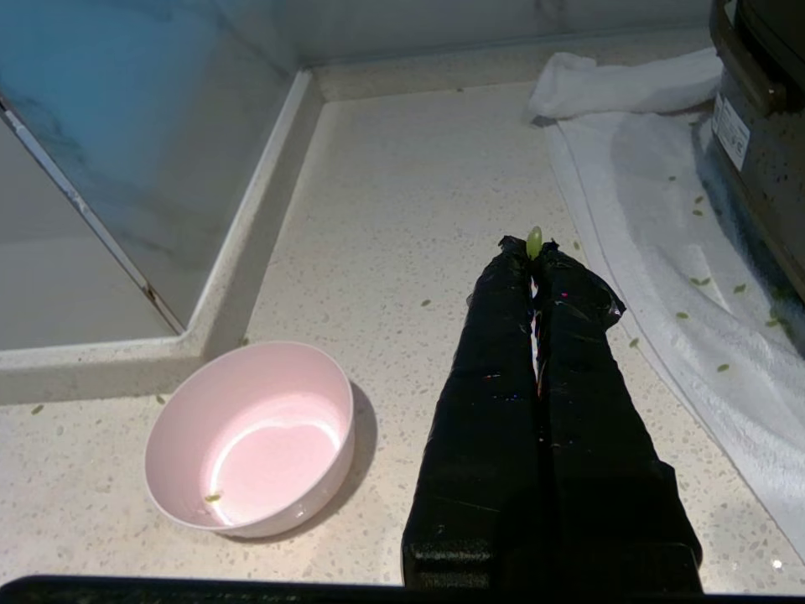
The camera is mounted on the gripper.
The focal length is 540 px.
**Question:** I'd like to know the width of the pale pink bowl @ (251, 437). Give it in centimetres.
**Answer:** 11.9 centimetres.

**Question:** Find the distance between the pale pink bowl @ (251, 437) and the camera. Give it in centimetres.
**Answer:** 35.0 centimetres.

